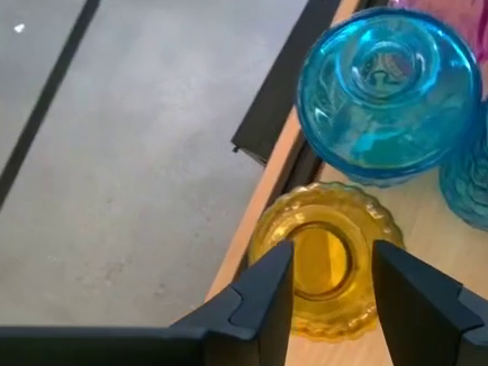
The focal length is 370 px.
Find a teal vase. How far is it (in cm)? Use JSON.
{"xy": [389, 94], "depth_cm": 12.2}
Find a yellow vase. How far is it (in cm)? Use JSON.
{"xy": [324, 261], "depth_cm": 11.3}
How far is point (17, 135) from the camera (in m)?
1.332
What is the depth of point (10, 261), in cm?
126.5
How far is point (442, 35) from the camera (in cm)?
12.4
